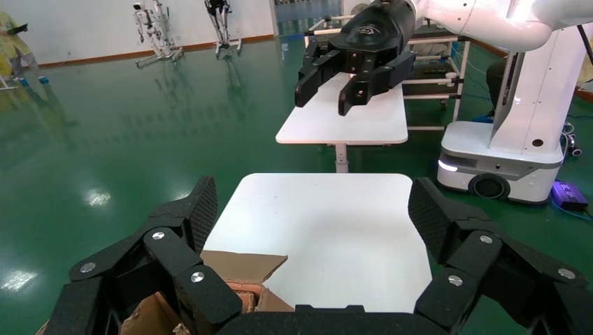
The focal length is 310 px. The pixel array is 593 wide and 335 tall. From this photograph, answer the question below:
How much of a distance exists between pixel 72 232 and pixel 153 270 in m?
2.47

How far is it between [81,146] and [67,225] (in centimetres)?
113.9

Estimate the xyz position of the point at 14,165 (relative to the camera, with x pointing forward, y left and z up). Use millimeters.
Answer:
(2673, 2503, 52)

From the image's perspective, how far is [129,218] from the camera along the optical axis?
216.4 cm

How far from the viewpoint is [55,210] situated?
87.30 inches

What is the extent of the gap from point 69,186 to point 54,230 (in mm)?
513

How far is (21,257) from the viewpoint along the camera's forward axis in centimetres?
187.4

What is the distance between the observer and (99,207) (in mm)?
2248

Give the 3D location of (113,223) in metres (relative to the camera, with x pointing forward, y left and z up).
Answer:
(2.121, 1.285, -0.371)

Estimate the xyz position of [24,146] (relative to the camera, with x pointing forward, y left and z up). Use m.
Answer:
(2.914, 2.628, 0.233)

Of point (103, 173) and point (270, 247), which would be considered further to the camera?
point (103, 173)

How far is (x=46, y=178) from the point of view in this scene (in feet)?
8.25

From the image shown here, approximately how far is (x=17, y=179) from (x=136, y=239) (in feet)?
10.86

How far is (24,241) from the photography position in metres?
1.98

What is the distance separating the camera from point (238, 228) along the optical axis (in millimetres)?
813

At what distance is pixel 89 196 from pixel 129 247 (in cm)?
273.4

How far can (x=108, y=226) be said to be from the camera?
2.10 meters

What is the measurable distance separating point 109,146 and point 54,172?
19.29 inches

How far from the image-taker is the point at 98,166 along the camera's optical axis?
2670 millimetres
